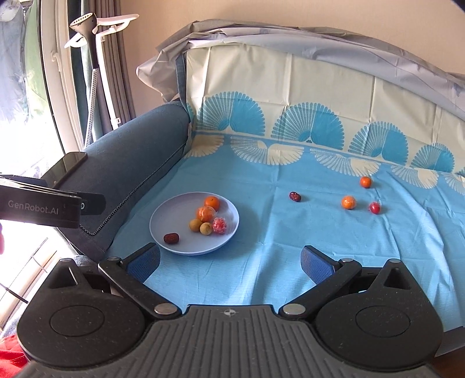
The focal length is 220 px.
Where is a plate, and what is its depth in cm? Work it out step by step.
Location: (163, 217)
Endpoints: (149, 228), (239, 218)
Span in the image = √((239 - 149)² + (228 - 218)²) = 91 px
Physical span ≈ 20.2 cm
Depth = focal length × physical span / span in the image = 220 × 20.2 / 91 = 48.8 cm
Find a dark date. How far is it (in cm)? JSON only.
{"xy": [295, 196], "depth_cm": 55.0}
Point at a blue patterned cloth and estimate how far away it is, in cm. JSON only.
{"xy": [261, 233], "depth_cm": 47.1}
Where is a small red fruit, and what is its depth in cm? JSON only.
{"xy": [375, 207], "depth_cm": 48.9}
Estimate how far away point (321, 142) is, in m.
0.75
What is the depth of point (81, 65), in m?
0.72
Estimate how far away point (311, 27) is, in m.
0.64
